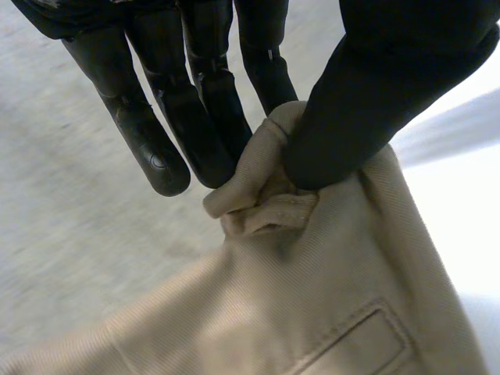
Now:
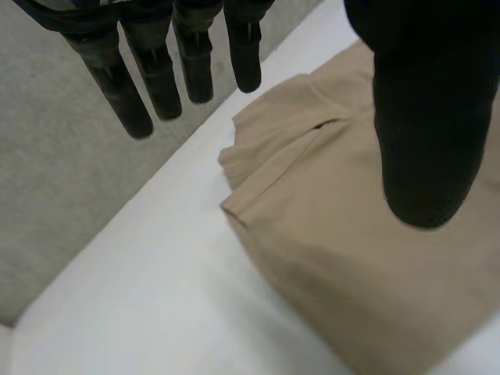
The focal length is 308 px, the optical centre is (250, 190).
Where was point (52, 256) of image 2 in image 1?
out of view
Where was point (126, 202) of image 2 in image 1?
out of view
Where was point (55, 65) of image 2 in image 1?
[47, 233]
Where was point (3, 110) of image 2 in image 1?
out of view
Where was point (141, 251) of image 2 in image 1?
out of view
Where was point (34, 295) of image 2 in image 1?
out of view
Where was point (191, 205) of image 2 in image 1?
out of view
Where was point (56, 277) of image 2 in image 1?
out of view
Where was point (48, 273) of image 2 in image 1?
out of view
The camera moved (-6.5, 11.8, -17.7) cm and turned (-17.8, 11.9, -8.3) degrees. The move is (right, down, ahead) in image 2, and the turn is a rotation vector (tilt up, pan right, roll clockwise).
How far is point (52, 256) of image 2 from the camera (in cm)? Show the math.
Same point in image 1: out of view, so can't triangulate
Depth ≈ 68.5 cm
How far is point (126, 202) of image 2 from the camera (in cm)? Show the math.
Same point in image 1: out of view, so can't triangulate
Depth ≈ 75.0 cm
